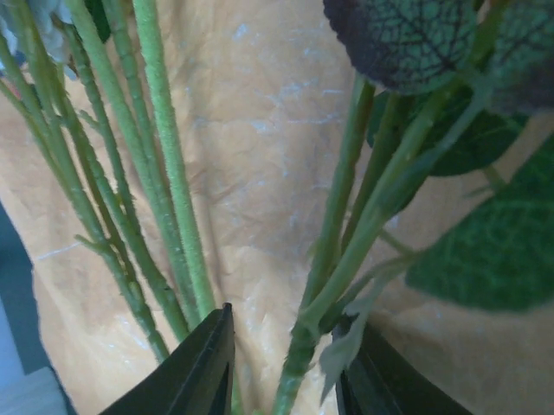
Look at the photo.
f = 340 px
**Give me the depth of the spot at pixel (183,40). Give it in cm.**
Approx. 12.5 centimetres.

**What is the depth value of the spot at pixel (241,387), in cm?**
Approx. 13.5 centimetres.

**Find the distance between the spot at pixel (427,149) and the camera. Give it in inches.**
Approx. 2.4 inches.

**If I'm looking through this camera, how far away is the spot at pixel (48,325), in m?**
Approx. 0.331 metres.

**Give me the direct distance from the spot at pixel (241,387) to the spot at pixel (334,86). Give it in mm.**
Approx. 117 millimetres.

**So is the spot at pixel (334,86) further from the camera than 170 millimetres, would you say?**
Nope.

